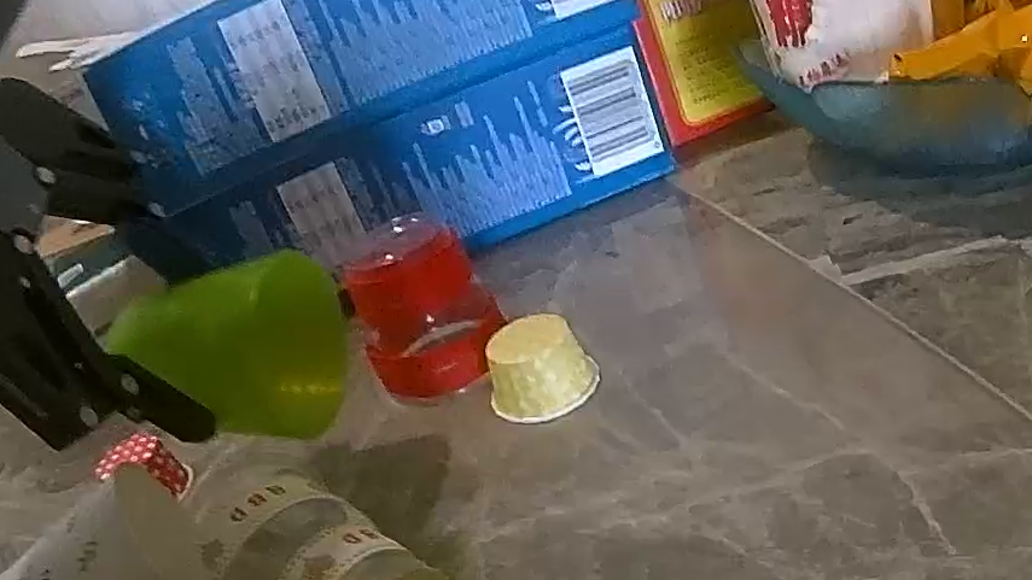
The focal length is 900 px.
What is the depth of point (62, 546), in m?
0.324
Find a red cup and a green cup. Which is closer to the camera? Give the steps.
Red cup: pixel (425, 310), depth ≈ 40.2 cm
Green cup: pixel (251, 343), depth ≈ 31.9 cm
Compare the depths: 31.9 < 40.2
Closer: green cup
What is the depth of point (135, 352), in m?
0.336
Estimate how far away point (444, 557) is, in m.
0.331
